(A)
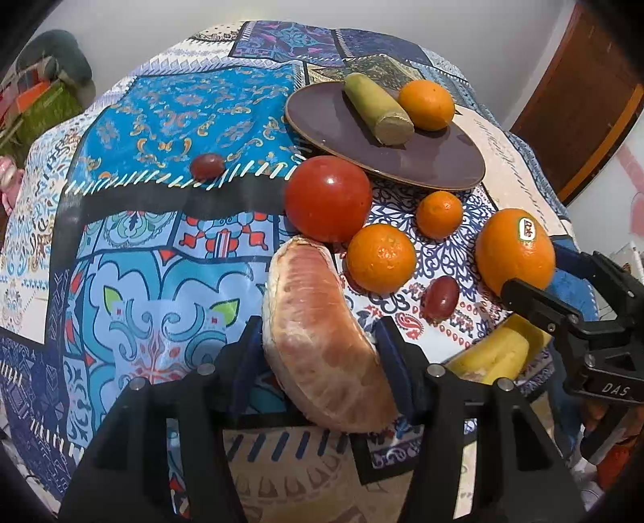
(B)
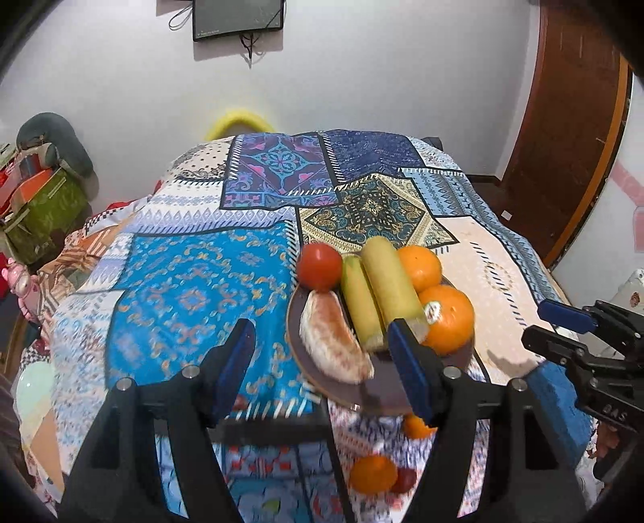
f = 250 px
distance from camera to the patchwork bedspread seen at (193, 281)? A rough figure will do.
~26 cm
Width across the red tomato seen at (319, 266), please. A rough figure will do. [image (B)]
~4 cm
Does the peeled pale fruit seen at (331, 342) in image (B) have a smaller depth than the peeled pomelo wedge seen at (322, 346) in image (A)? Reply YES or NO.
NO
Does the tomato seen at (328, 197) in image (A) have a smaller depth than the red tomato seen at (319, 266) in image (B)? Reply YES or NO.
YES
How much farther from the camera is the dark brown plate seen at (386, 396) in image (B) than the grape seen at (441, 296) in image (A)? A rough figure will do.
6 cm
